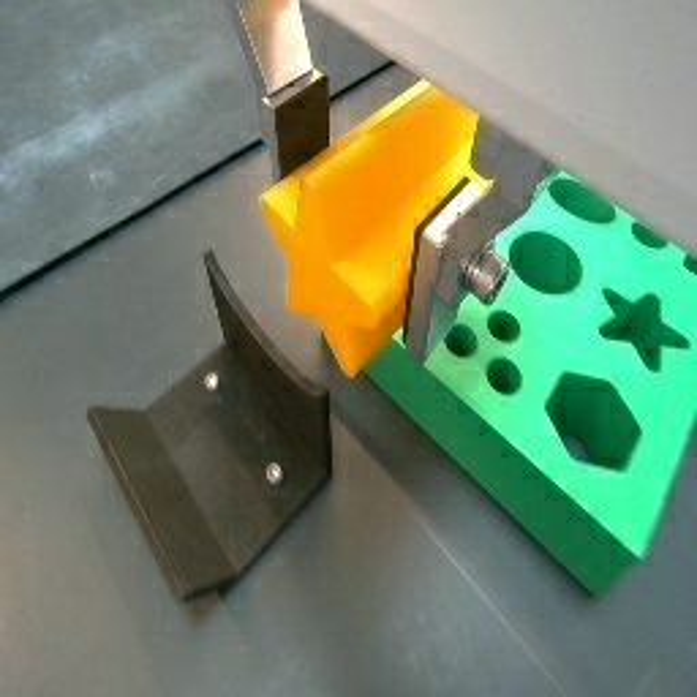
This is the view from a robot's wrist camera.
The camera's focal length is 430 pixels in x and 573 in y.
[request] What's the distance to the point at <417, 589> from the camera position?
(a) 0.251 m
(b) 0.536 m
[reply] a
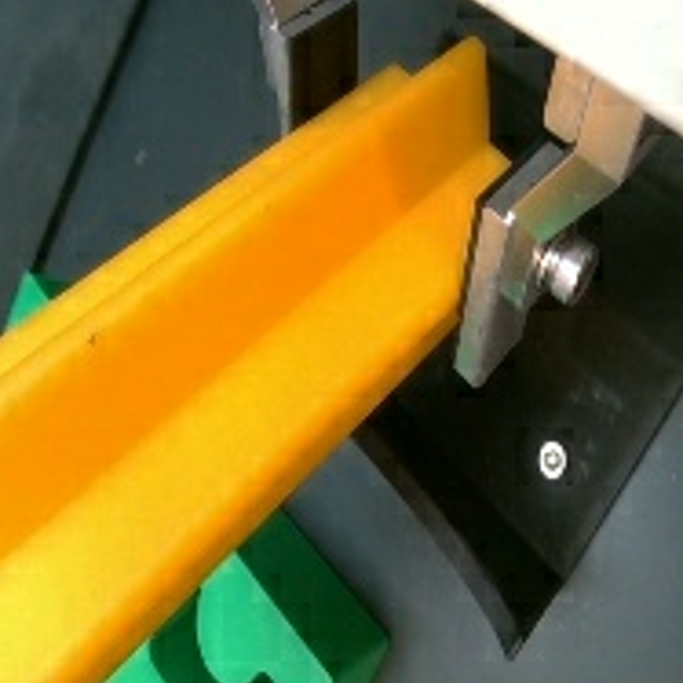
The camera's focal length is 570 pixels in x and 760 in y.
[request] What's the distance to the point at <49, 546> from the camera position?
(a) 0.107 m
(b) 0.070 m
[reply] a
